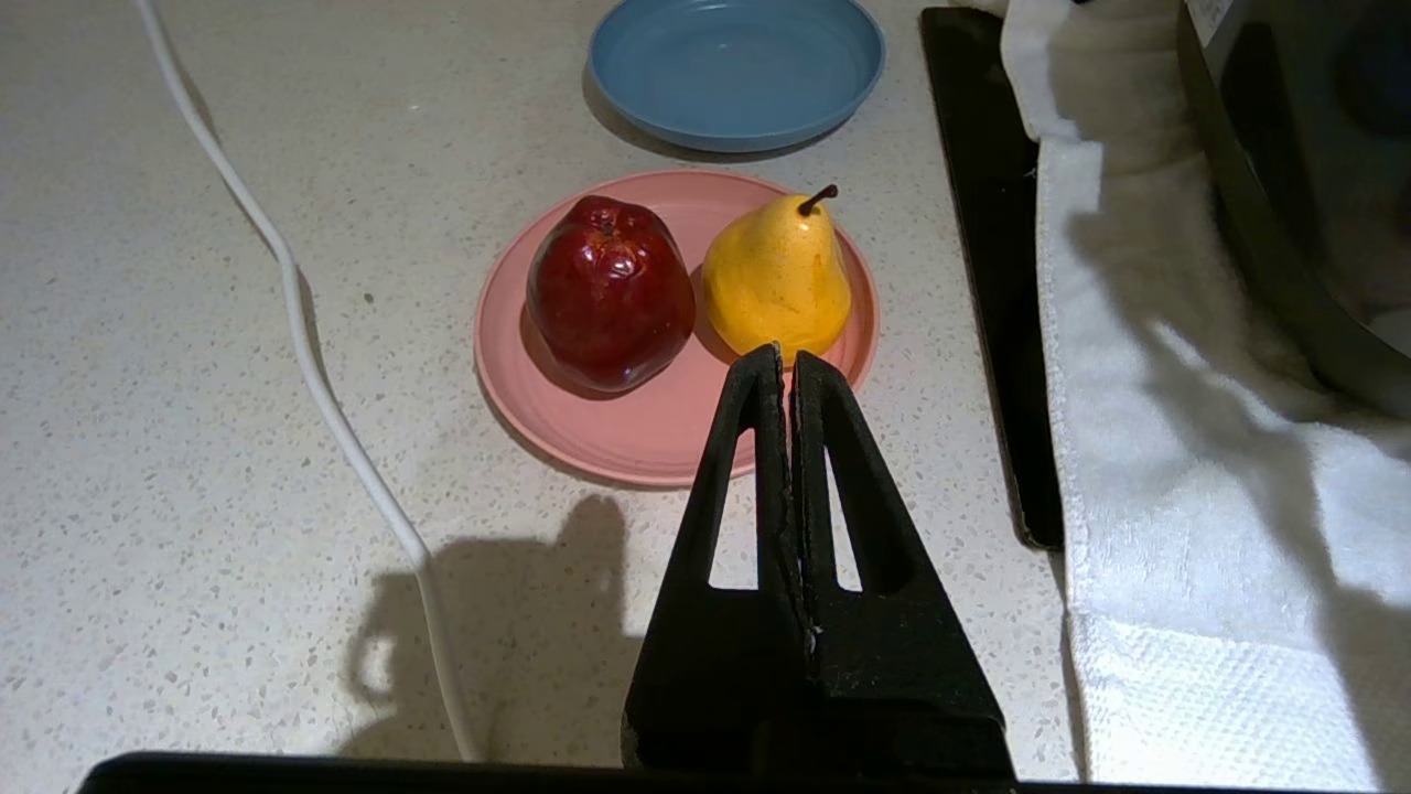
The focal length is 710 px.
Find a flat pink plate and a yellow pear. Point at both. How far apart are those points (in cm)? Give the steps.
Flat pink plate: at (617, 431), depth ≈ 30.4 cm
Yellow pear: at (777, 275), depth ≈ 27.9 cm
Gap in the image plane ≈ 9.0 cm
Depth gap = 30.4 - 27.9 = 2.5 cm
Distance = √(gap in the image plane² + depth gap²) = √(9.0² + 2.5²) = 9.3 cm
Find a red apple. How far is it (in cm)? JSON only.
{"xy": [611, 288], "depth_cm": 26.3}
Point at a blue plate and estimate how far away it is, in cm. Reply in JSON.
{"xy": [738, 67], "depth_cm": 45.8}
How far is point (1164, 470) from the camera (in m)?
0.302
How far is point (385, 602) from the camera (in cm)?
26.8
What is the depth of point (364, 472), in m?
0.291
